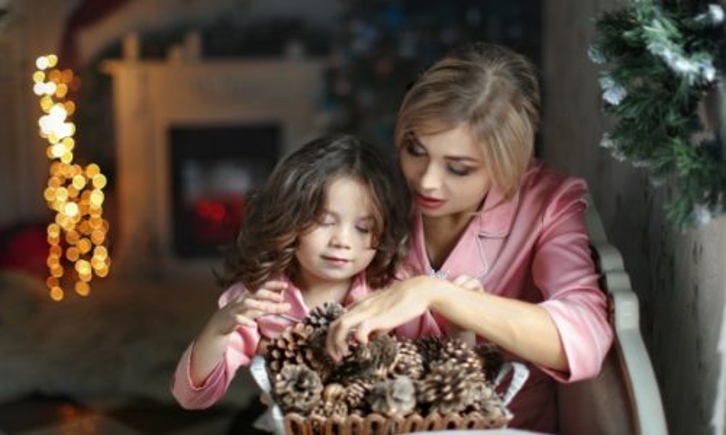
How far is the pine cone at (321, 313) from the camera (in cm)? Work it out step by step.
Endpoints: (310, 326), (338, 303)
Real span ~ 4.4 cm
Span in pixels = sqrt((338 - 310)**2 + (326 - 303)**2) = 36 px
Focal length ~ 960 px
Depth = focal length * real span / span in pixels = 960 * 4.4 / 36 = 117.3 cm
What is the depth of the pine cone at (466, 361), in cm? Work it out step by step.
Endpoints: (440, 350), (484, 371)
Real span ~ 5.7 cm
Span in pixels = sqrt((484 - 440)**2 + (371 - 350)**2) = 49 px
Depth = focal length * real span / span in pixels = 960 * 5.7 / 49 = 111.7 cm
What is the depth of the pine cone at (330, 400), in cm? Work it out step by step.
Endpoints: (311, 413), (348, 413)
Real span ~ 4.1 cm
Span in pixels = 348 - 311 = 37 px
Depth = focal length * real span / span in pixels = 960 * 4.1 / 37 = 106.4 cm
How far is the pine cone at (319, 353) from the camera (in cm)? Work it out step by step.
Endpoints: (315, 327), (327, 380)
Real span ~ 6.4 cm
Span in pixels = sqrt((327 - 315)**2 + (380 - 327)**2) = 54 px
Depth = focal length * real span / span in pixels = 960 * 6.4 / 54 = 113.8 cm
